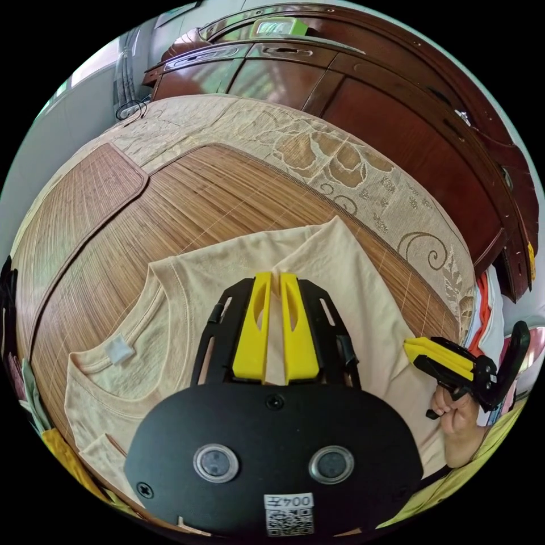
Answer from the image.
more distant: the point at <271, 361> or the point at <349, 256> ... point at <349, 256>
the point at <172, 158> z-depth (centimeters) ... 30.0
the point at <158, 167> depth value (centimeters) ... 28.2
depth order the point at <269, 256> vs the point at <305, 203> - farther ... point at <305, 203>
depth reading for the point at <158, 373> (centimeters) ... 15.2
true distance the point at <305, 203> to the point at <158, 167> (centimeters) ... 38.0
